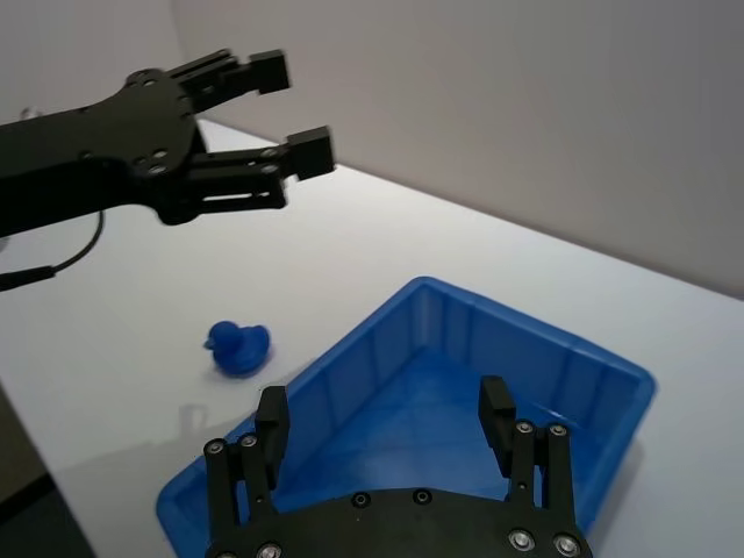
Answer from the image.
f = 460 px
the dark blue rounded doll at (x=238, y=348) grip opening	5.3 cm.
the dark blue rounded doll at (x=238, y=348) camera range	38.2 cm.
